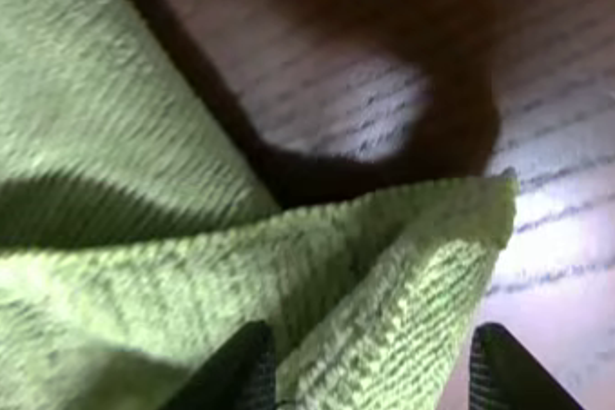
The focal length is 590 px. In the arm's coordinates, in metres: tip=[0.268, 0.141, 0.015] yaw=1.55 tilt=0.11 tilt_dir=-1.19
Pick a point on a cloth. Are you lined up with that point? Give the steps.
Cloth: pixel (46, 238)
Going straight down, the gripper lands at: (372, 346)
Error right in the image ~ -0.067 m
Error up in the image ~ 0.006 m
Image right, in the arm's axes = (cos(yaw), sin(yaw)) = (cos(1.55), sin(1.55)) = (0.021, 1.000)
Image up, in the arm's axes = (-sin(yaw), cos(yaw)) = (-1.000, 0.021)
Move = error right * image right + error up * image up = -0.067 * (0.021, 1.000) + 0.006 * (-1.000, 0.021) = (-0.007, -0.067) m
New position = tip + move = (0.268, 0.141) + (-0.007, -0.067) = (0.261, 0.074) m
Length of the move = sqrt((-0.007)**2 + (-0.067)**2) = 0.067 m
Lined up (within 0.02 m)? 0.067 >= 0.02, so no
